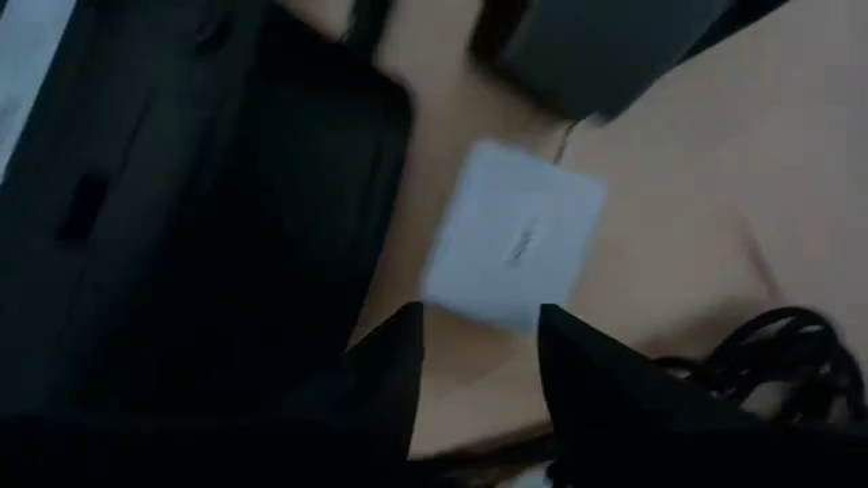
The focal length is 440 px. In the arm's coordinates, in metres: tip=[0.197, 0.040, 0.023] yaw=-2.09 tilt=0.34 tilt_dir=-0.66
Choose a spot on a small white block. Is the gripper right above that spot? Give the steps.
Small white block: at (516, 237)
Where the gripper would land: (466, 302)
Error right in the image ≈ 0.015 m
Error up in the image ≈ 0.020 m
Image right, in the arm's axes = (cos(yaw), sin(yaw)) = (cos(-2.09), sin(-2.09)) = (-0.496, -0.868)
Image up, in the arm's axes = (-sin(yaw), cos(yaw)) = (0.868, -0.496)
Move = error right · image right + error up · image up = 0.015 · (-0.496, -0.868) + 0.020 · (0.868, -0.496) = (0.010, -0.023) m
New position = tip + move = (0.197, 0.040) + (0.010, -0.023) = (0.207, 0.017) m
Length of the move = √(0.010² + (-0.023)²) = 0.025 m
Lined up (within 0.02 m)? 0.025 ≥ 0.02, so no
